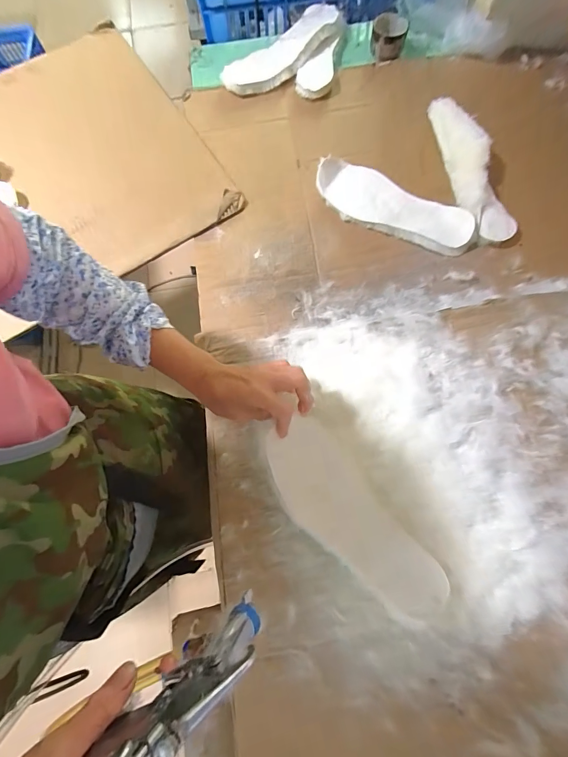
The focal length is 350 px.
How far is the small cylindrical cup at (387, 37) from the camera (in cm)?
65.3
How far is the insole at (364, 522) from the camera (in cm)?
40.1
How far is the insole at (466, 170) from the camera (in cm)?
54.8
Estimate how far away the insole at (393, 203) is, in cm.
54.2
